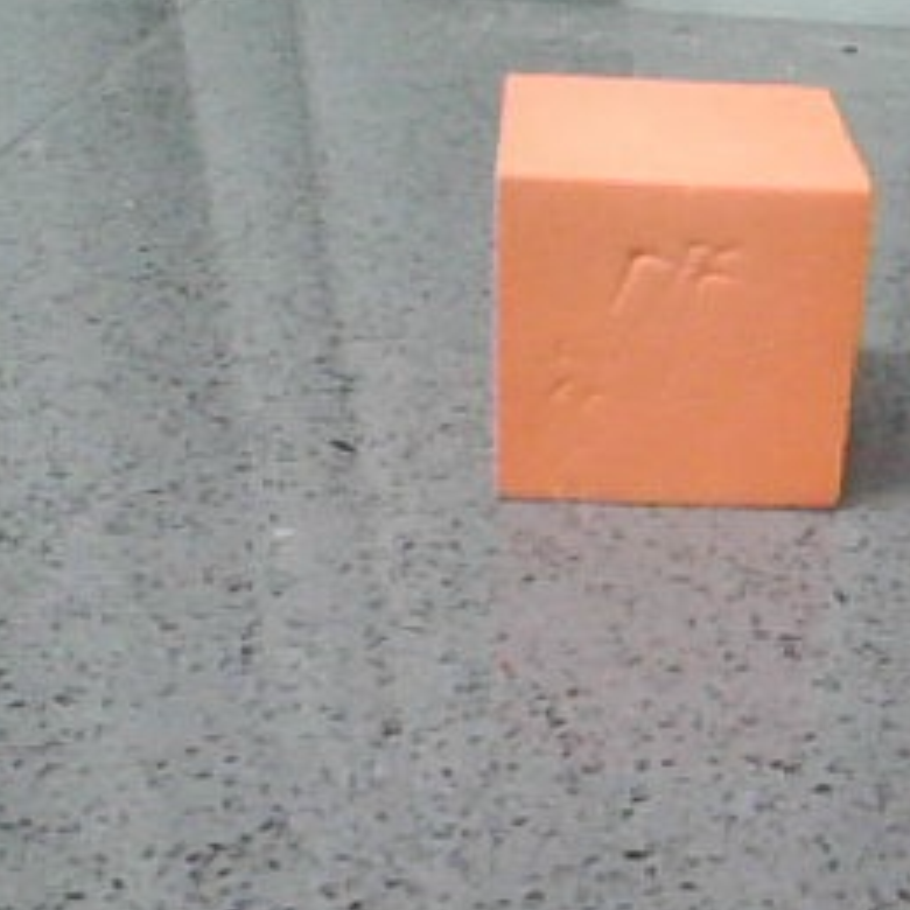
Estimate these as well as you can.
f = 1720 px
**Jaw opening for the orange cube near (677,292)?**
approximately 6.1 cm

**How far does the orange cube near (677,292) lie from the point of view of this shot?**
approximately 28.5 cm

